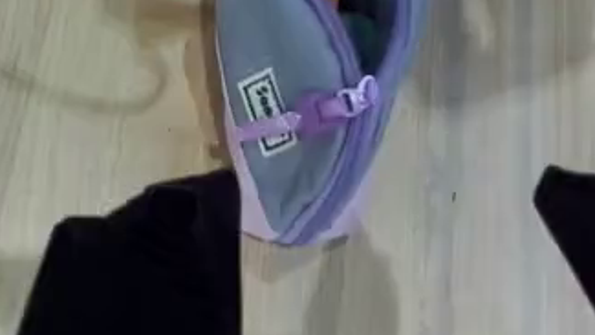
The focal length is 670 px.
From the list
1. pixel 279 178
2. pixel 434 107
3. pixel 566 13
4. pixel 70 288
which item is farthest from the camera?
pixel 566 13

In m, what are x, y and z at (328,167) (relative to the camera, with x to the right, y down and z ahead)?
(0.014, 0.000, 0.300)

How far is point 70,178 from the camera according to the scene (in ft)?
1.109

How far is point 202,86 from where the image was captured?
14.57 inches

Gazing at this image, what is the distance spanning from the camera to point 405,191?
393mm

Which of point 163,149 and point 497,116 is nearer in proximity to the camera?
point 163,149

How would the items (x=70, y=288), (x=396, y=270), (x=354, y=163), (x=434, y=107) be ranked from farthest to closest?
(x=434, y=107), (x=396, y=270), (x=354, y=163), (x=70, y=288)

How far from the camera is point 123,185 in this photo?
345mm

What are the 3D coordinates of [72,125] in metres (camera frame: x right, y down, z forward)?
(-0.119, -0.022, 0.344)

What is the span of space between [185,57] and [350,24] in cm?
9.5

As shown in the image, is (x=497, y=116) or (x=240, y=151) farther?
(x=497, y=116)

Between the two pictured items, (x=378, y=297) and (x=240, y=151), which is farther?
(x=378, y=297)

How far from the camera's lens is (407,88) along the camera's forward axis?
40.9 centimetres

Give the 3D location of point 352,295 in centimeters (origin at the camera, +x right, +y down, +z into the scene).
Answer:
(2.9, 6.9, 37.0)

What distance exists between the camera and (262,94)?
324 millimetres

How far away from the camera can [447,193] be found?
401 mm

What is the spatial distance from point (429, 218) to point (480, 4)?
0.485ft

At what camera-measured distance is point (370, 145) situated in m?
0.300

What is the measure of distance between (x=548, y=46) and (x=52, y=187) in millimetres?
322

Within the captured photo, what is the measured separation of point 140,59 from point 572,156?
0.272 m

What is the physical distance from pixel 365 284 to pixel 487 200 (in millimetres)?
94

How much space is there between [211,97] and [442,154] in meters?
0.142

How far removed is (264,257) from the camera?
0.360 metres
